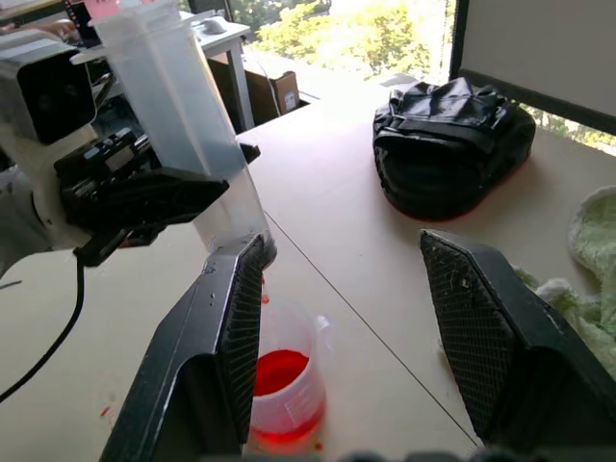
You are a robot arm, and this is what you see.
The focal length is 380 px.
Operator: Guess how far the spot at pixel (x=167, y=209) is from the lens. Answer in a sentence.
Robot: The scene depth at the spot at pixel (x=167, y=209) is 196 mm.
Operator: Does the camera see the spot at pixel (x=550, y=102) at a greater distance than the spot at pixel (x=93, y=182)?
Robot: yes
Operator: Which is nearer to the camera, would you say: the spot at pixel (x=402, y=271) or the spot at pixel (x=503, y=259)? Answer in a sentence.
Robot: Of the spot at pixel (x=503, y=259) and the spot at pixel (x=402, y=271), the one nearer the lens is the spot at pixel (x=503, y=259).
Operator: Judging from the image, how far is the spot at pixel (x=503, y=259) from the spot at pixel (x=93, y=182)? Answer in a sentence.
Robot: The actual distance between the spot at pixel (x=503, y=259) and the spot at pixel (x=93, y=182) is close to 204 mm.
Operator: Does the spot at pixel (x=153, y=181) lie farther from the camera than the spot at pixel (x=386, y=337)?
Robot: no
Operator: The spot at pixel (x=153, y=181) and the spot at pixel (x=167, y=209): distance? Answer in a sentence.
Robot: A string stretched from the spot at pixel (x=153, y=181) to the spot at pixel (x=167, y=209) would measure 16 mm.
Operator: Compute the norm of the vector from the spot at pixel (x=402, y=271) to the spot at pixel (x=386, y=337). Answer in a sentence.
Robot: The 3D distance between the spot at pixel (x=402, y=271) and the spot at pixel (x=386, y=337) comes to 81 mm.
